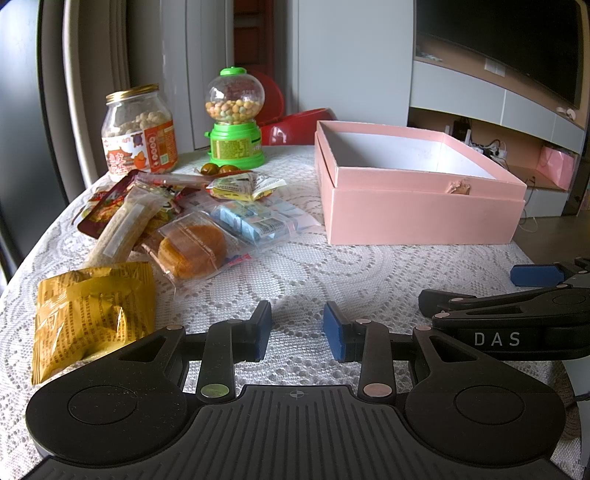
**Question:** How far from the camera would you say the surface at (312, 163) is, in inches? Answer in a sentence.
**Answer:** Looking through the camera, the surface at (312, 163) is about 15.7 in away.

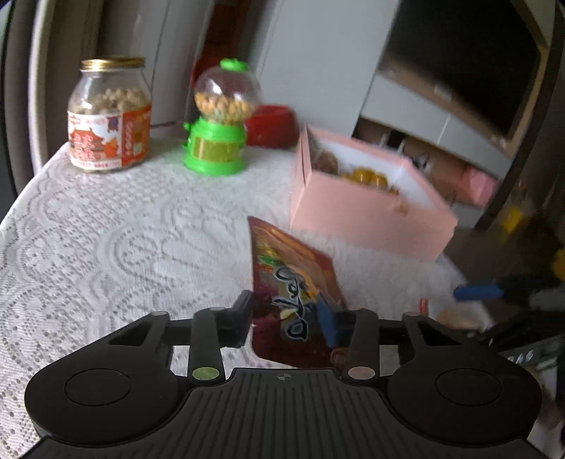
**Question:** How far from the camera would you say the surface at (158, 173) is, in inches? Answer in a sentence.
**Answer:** Looking through the camera, the surface at (158, 173) is about 11.7 in away.

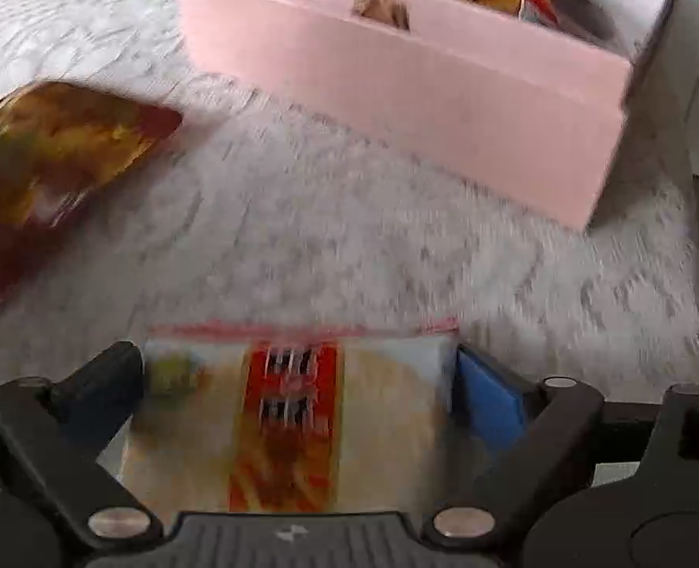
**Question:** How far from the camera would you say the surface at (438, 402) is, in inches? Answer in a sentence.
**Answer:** Looking through the camera, the surface at (438, 402) is about 4.9 in away.

